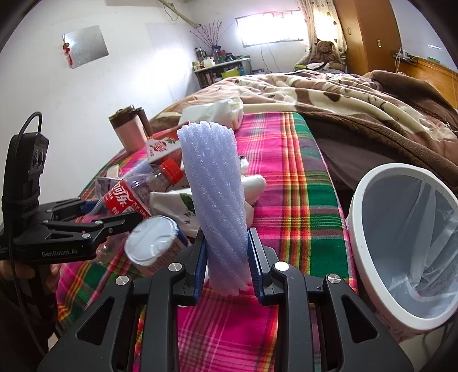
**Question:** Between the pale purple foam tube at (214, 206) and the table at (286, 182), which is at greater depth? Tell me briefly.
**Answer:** The table is farther.

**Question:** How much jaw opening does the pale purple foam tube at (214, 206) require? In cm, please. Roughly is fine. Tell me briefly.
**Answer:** Around 3 cm, I'd say.

